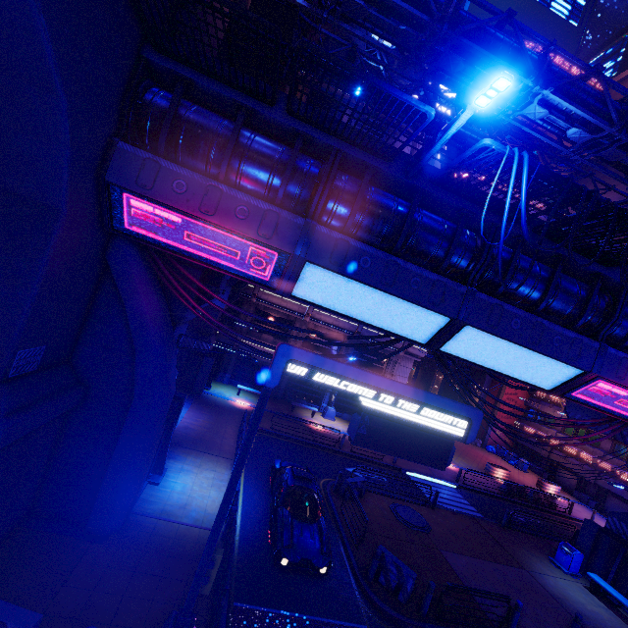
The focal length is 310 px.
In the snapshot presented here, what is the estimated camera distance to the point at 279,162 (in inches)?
318

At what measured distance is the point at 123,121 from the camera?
24.1ft

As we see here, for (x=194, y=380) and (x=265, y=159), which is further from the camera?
(x=194, y=380)

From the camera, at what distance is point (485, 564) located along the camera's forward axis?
14.6 metres

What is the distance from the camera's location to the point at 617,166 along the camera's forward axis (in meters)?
17.5

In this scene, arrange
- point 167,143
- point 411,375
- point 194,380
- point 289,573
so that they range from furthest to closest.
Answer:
point 411,375 → point 194,380 → point 289,573 → point 167,143

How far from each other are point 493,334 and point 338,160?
661 centimetres

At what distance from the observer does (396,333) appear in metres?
9.81

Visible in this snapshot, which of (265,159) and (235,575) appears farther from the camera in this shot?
(235,575)

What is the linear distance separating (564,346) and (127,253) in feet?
43.7

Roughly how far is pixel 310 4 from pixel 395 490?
26111 mm

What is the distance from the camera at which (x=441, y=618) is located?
1039 cm

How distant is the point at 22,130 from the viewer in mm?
5980

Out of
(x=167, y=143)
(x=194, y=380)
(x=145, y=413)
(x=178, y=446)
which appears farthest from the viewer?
(x=194, y=380)

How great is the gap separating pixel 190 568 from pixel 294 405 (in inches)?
700

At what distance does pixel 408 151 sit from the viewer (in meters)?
34.3

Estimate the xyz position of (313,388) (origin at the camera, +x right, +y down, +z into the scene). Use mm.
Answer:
(-47, 7049, 29875)

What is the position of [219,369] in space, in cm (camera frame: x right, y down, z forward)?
(-843, 494, 2795)

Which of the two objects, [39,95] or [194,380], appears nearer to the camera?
[39,95]

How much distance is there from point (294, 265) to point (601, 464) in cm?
3899

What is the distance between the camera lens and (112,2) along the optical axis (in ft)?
19.2

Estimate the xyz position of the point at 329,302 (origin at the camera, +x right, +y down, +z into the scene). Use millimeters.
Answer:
(448, -332, 9250)

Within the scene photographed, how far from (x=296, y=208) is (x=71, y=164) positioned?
4.97 metres
